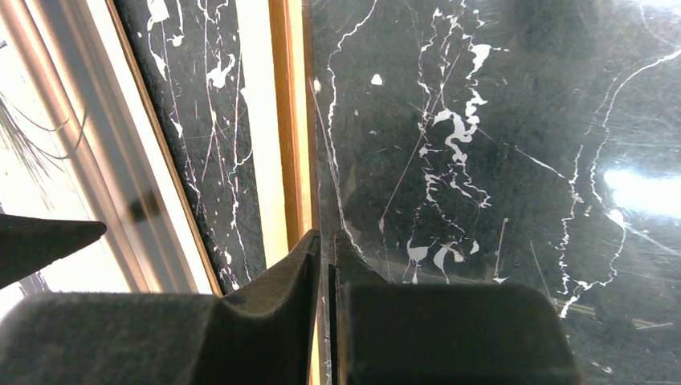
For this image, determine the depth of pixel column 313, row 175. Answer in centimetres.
16.0 cm
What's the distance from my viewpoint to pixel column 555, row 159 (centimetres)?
11.3 cm
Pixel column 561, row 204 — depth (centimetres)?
11.7 cm
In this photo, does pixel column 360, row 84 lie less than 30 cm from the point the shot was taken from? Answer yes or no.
yes
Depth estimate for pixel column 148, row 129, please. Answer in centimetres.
19.9 cm
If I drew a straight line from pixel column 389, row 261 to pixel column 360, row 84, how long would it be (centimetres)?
7.9 cm
